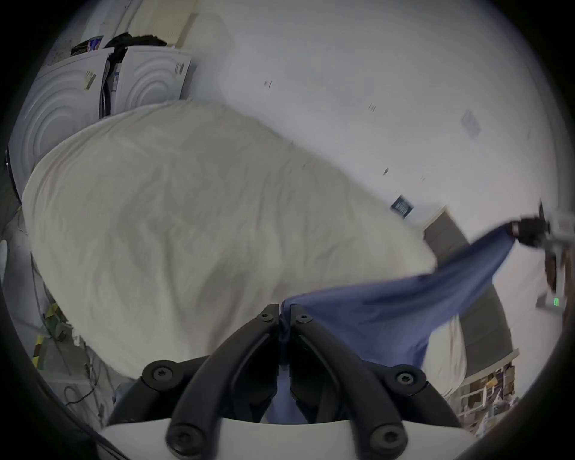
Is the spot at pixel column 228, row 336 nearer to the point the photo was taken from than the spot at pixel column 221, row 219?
yes

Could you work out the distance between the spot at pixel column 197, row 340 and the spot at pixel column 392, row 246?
0.731 m

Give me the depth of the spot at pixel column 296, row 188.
0.541 m

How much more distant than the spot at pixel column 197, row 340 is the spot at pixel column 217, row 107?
0.633 m

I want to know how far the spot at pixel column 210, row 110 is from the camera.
0.721 m

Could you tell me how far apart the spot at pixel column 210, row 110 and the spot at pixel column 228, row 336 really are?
1.017 m

